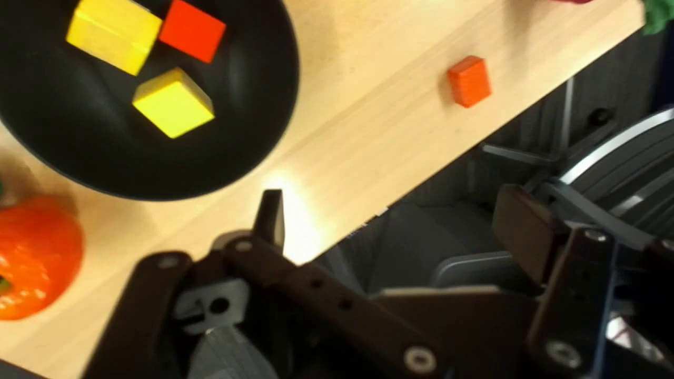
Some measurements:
Input: Seen through the back of a slide of this image, which side holds the red-orange block at pixel <192, 30>, left or right?
Output: right
Input: Suppose something hits the orange block at pixel <469, 77> on the side opposite the red-orange block at pixel <192, 30>. Does the orange block at pixel <469, 77> move left or right in the image?
Output: left
